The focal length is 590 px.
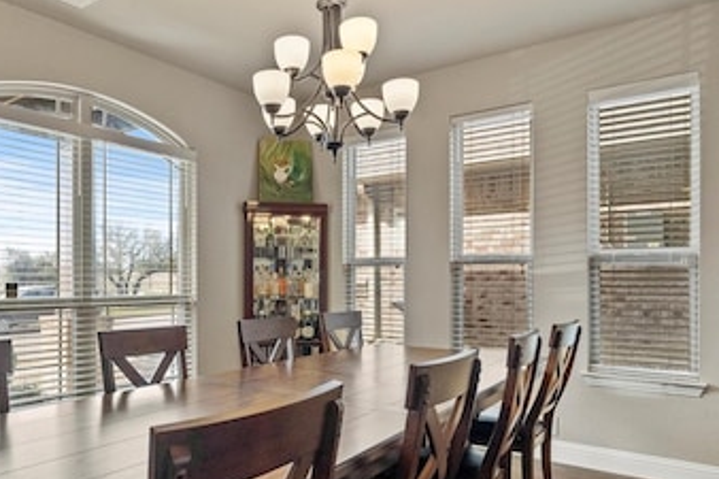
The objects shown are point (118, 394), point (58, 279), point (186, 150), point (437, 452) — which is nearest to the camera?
point (437, 452)

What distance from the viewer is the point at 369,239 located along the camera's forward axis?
510cm

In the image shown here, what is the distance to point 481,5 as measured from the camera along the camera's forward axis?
3.72 metres

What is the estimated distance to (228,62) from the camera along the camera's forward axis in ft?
14.4

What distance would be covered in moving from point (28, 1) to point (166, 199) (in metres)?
1.56

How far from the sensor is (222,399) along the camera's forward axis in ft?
7.09

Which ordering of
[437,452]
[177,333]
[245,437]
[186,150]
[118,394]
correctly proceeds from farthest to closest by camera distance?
[186,150]
[177,333]
[118,394]
[437,452]
[245,437]

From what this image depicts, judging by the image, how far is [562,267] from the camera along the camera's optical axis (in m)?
4.22

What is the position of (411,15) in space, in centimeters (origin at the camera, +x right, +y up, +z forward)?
(28, 135, 379)

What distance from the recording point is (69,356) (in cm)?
356

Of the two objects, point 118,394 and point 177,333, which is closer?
point 118,394

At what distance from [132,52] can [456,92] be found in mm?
2395

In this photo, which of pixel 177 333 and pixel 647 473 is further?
pixel 647 473

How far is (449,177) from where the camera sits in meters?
4.69

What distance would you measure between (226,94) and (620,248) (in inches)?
123

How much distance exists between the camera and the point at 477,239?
4.60 m

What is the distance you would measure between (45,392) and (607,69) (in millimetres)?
4133

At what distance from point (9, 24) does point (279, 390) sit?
274cm

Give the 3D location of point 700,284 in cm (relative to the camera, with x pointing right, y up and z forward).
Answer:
(199, -28, 385)

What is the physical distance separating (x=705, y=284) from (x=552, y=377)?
1.54 metres

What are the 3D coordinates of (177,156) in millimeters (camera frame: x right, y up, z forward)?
(-1394, 621, 4384)

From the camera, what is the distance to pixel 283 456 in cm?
108

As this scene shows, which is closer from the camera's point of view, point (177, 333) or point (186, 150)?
point (177, 333)
